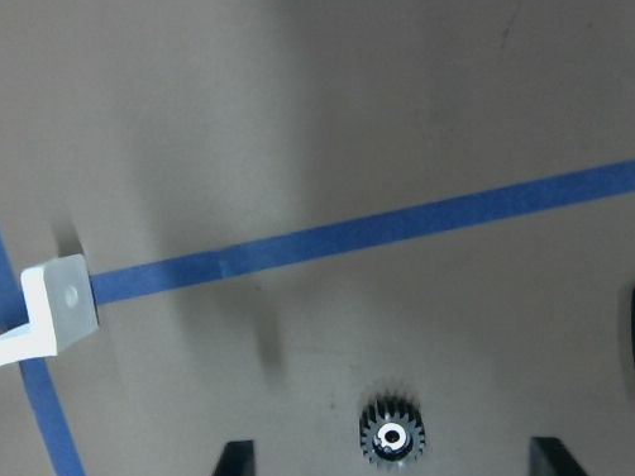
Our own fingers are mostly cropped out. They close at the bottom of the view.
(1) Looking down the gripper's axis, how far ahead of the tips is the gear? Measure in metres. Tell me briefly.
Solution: 0.034 meters from the fingertips.
